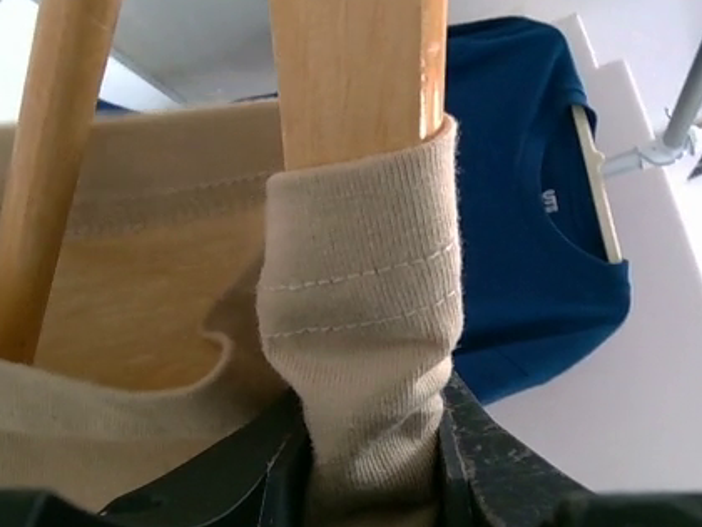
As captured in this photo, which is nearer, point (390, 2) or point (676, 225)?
point (390, 2)

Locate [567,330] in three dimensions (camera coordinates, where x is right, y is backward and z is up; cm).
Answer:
(19.6, -57.6, -6.0)

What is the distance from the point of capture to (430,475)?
0.318 feet

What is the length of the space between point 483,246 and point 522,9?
39.6 cm

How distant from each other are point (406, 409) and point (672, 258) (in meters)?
0.751

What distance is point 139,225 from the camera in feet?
0.460

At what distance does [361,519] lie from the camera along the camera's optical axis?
96 millimetres

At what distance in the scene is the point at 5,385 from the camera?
0.406ft

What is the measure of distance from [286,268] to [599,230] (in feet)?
1.864

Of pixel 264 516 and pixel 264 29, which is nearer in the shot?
pixel 264 516

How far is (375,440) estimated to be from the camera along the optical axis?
0.093 meters

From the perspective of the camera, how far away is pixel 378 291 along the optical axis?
0.296ft

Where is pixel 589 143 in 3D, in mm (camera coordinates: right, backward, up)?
(233, -630, 118)

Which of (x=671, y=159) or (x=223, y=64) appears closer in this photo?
(x=671, y=159)

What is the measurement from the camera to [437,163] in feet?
0.293

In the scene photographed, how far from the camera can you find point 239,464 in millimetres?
88
